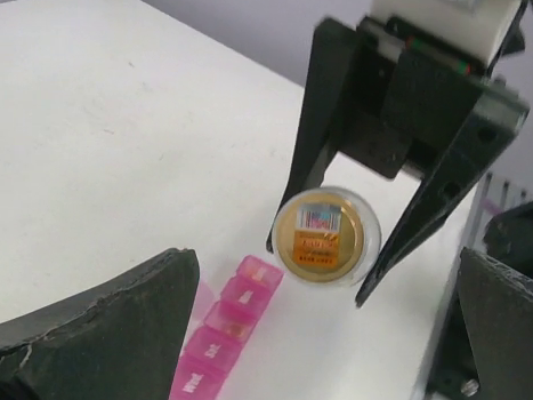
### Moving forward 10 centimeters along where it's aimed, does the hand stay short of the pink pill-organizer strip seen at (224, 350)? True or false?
False.

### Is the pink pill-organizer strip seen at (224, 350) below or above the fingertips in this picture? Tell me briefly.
In the picture, the pink pill-organizer strip seen at (224, 350) is below the fingertips.

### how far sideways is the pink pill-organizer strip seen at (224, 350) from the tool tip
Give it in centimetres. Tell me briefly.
About 7.8 centimeters left.

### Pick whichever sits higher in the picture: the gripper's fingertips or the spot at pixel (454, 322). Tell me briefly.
In the picture, the gripper's fingertips appear higher than the spot at pixel (454, 322).

